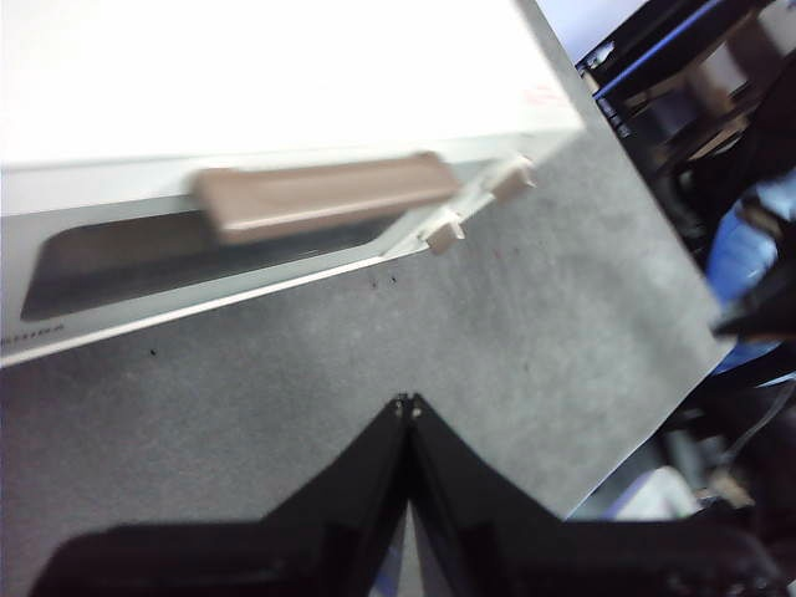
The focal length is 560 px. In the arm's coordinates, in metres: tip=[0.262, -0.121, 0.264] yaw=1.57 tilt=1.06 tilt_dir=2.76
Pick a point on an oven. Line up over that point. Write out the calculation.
Oven: at (250, 75)
Where the gripper would land: (145, 578)
Offset right in the image ≈ -0.042 m, after correcting for the viewing angle (in raw pixels, the point is right of the landing spot)
Offset up in the image ≈ 0.146 m
Image right, in the arm's axes = (cos(yaw), sin(yaw)) = (cos(1.57), sin(1.57)) = (0.001, 1.000)
Image up, in the arm's axes = (-sin(yaw), cos(yaw)) = (-1.000, 0.001)
Move = offset right × image right + offset up × image up = -0.042 × (0.001, 1.000) + 0.146 × (-1.000, 0.001) = (-0.146, -0.042) m
Goal = tip + move = (0.262, -0.121) + (-0.146, -0.042) = (0.116, -0.163) m
Distance to move = √((-0.146)² + (-0.042)²) = 0.152 m
Already lined up (within 0.02 m)? 0.152 ≥ 0.02, so no
